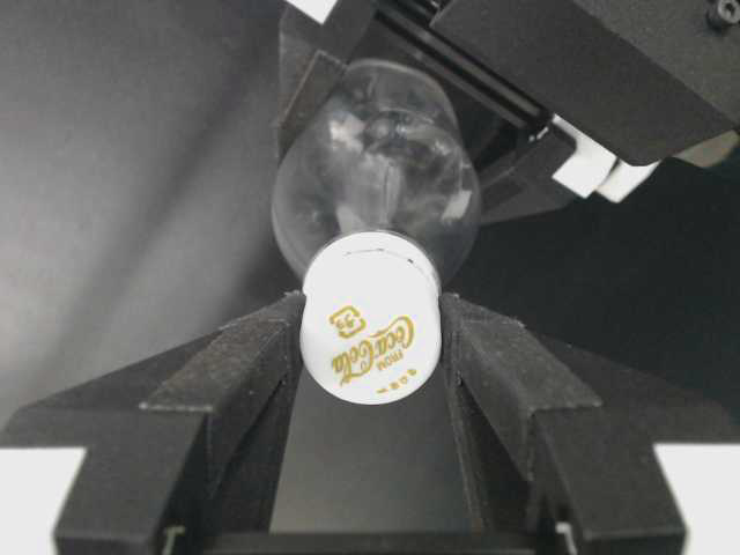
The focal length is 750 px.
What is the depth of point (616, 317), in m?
0.382
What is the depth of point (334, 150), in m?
0.227
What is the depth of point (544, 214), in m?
0.362
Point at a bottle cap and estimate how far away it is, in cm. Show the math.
Location: (371, 334)
Edges: (371, 232), (371, 404)
Span in the image = 404 - 232 = 172 px
Real span: about 4.1 cm
Distance from the camera = focal length * real span / span in the image = 750 * 4.1 / 172 = 17.9 cm
